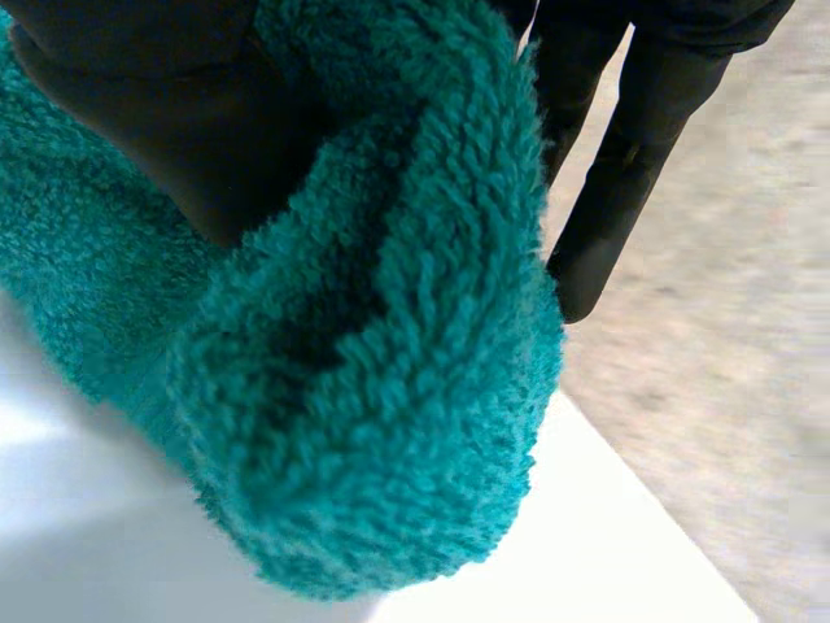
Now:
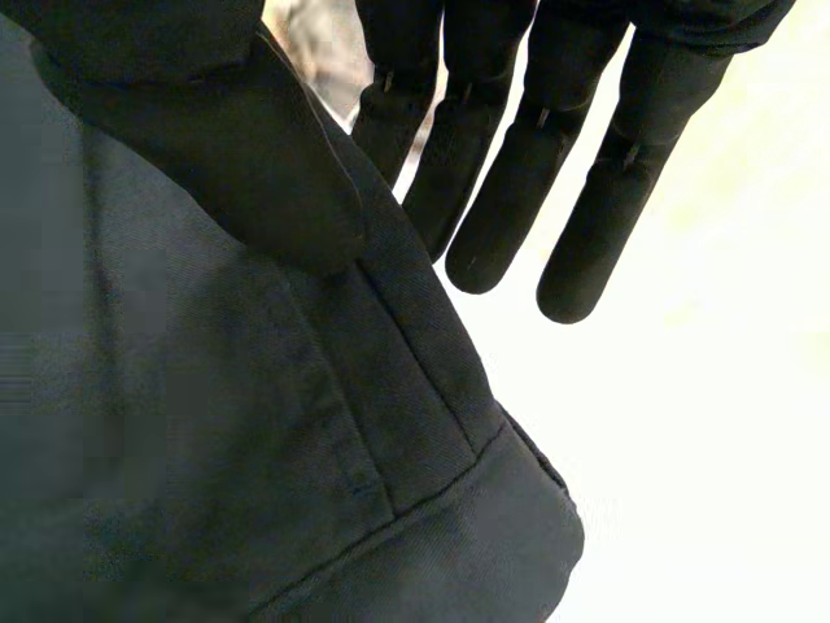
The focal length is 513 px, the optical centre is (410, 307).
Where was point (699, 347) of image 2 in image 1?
[666, 437]
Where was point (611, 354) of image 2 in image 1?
[577, 435]
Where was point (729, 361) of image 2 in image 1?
[697, 456]
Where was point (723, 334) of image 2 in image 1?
[692, 425]
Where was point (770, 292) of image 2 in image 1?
[745, 384]
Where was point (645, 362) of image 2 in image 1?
[607, 449]
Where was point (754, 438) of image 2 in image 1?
[721, 546]
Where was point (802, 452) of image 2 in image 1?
[773, 568]
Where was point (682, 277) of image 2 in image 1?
[652, 358]
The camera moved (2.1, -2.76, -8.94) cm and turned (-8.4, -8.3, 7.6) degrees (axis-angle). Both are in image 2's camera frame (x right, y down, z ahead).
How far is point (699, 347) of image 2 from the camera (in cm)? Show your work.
Same point in image 1: (666, 437)
Lens distortion: small
Without the rotation = (666, 437) rotated by (8.4, 8.3, -7.6) degrees = (771, 325)
Disparity in x = 771 - 699 = 72 px
Pixels from centre = 771 - 410 = 361 px
Depth = (focal length * move right - pixels from centre * move ahead) / disparity = (513 * 2.1 - 361 * (-8.94)) / 72 = (1077.3 - (-3227.34)) / 72 = 4304.64 / 72 = 59.8 cm
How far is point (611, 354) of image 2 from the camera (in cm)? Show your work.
Same point in image 1: (577, 435)
Lens distortion: small
Without the rotation = (577, 435) rotated by (8.4, 8.3, -7.6) degrees = (670, 334)
Disparity in x = 670 - 611 = 59 px
Pixels from centre = 670 - 410 = 260 px
Depth = (focal length * move right - pixels from centre * move ahead) / disparity = (513 * 2.1 - 260 * (-8.94)) / 59 = (1077.3 - (-2324.4)) / 59 = 3401.7 / 59 = 57.7 cm
